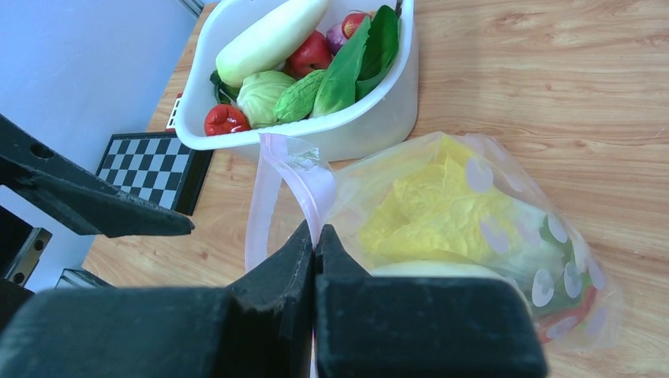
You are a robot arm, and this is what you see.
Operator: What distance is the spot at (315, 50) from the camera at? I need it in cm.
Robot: Around 53.0 cm.
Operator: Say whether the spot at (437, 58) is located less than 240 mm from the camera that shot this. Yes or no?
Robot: No.
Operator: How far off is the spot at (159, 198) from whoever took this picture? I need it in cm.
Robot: Around 62.1 cm.
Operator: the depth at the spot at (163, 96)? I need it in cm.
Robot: Around 82.0 cm.
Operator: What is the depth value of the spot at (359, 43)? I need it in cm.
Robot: Around 32.8 cm.
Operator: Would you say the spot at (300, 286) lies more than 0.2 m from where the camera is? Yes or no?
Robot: No.
